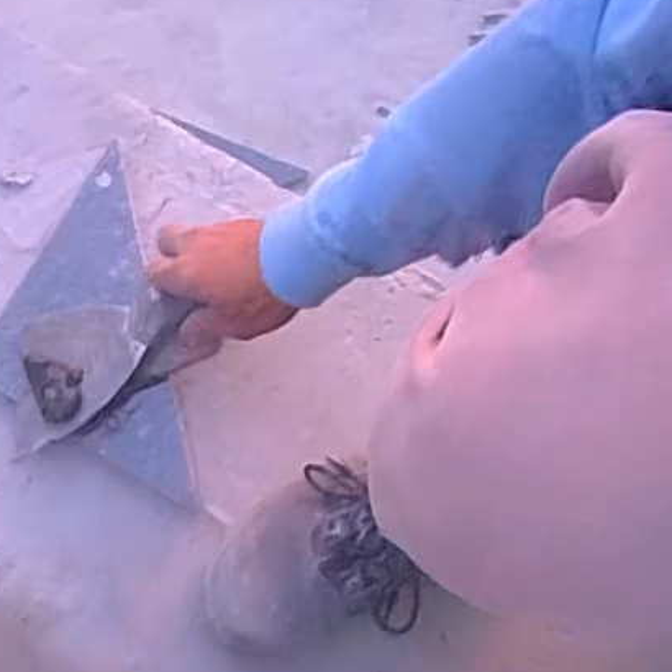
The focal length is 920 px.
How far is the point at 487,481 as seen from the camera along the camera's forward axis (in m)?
0.246

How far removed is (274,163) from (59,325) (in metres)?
0.746

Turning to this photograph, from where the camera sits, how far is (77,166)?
75.5cm

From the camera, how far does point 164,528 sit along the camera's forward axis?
68.2cm

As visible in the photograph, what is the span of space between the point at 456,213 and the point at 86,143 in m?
0.383

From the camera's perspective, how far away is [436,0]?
4.928ft

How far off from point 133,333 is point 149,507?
0.134 meters

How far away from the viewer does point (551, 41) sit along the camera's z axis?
1.398 feet

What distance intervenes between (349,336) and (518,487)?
50.8cm

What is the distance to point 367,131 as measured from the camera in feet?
4.649

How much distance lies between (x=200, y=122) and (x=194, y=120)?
0.40 inches

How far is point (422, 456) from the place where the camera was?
0.859 ft

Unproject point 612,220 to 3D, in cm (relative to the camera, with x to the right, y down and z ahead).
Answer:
(7.1, -2.8, 26.2)

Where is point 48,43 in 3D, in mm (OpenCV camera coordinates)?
(-423, -420, 1370)

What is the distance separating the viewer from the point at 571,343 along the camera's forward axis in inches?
9.58

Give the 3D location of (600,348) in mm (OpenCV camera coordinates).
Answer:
(64, 5, 241)

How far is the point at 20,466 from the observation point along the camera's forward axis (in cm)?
68.1
